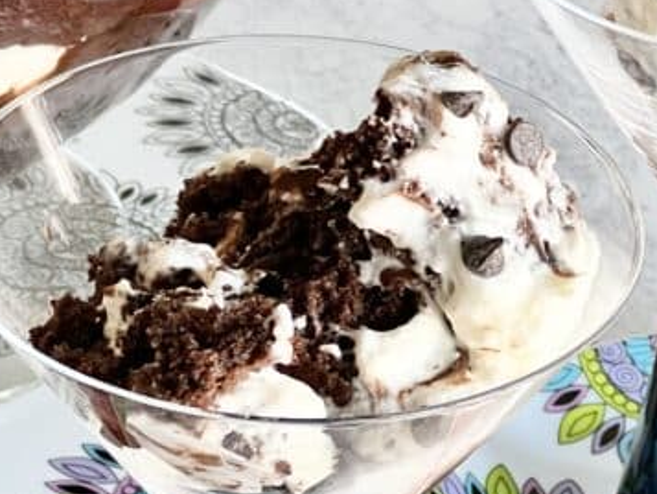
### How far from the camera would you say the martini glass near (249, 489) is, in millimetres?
613 millimetres

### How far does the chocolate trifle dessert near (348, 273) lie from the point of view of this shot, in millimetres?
626 millimetres

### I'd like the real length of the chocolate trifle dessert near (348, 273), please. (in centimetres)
8.7 centimetres

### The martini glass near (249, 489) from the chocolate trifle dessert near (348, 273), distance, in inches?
1.6 inches

